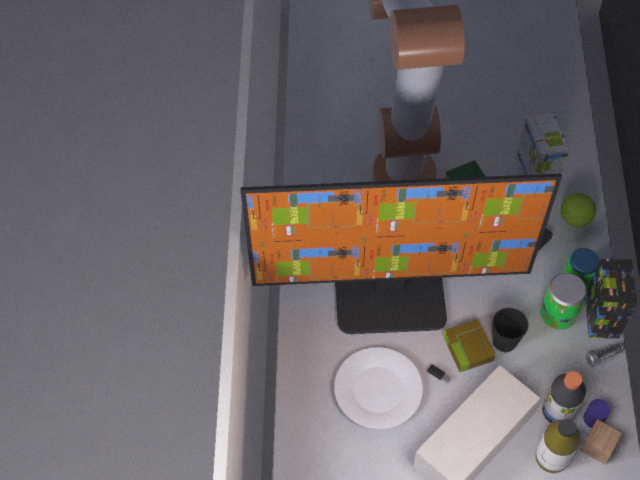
Question: Please determine how far apart the block seen at (601,442) and the box seen at (469,345) are. In m, please.
Answer: 0.31

Question: In the actual world, the can seen at (563,301) is how far from the bottle seen at (557,445) (m)?
Answer: 0.30

Question: Find the distance between the block seen at (601,442) and the camera. In m, please.
Answer: 2.03

Question: Where along the depth axis is the can seen at (563,301), counting from the camera (m)?
Answer: 2.11

